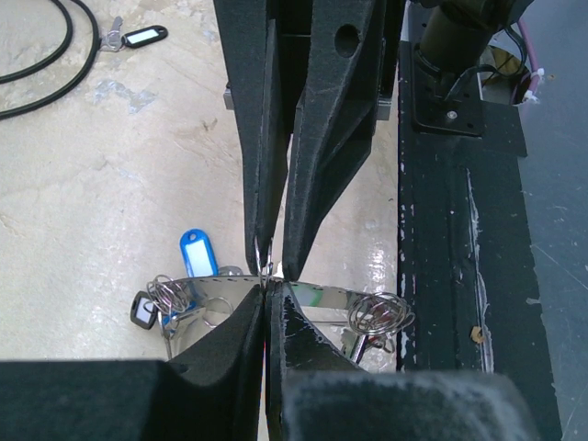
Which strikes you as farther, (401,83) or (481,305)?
(401,83)

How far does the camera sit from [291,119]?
5.84 inches

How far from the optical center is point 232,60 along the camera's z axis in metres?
0.128

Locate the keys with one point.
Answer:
(164, 299)

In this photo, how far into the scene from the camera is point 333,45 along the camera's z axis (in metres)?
0.121

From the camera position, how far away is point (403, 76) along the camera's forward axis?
411mm

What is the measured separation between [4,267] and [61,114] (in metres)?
0.146

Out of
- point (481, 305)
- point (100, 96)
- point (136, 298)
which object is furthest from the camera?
point (100, 96)

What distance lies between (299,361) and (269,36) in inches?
3.89

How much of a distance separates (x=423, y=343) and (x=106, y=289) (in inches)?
9.20

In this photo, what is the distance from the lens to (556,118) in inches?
15.86

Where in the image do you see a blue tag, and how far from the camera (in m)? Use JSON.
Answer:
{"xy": [195, 252], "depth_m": 0.300}

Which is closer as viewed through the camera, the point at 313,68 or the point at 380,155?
the point at 313,68

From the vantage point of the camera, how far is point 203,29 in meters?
0.421

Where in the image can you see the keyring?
[379, 314]

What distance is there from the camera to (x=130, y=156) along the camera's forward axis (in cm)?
33.8

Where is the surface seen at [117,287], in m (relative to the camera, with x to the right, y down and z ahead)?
(-0.129, 0.048, 0.285)

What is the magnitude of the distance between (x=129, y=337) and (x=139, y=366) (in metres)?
0.266

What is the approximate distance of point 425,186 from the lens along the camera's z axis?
1.153 ft

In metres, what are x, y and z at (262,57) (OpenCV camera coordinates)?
(-0.010, -0.052, 0.126)
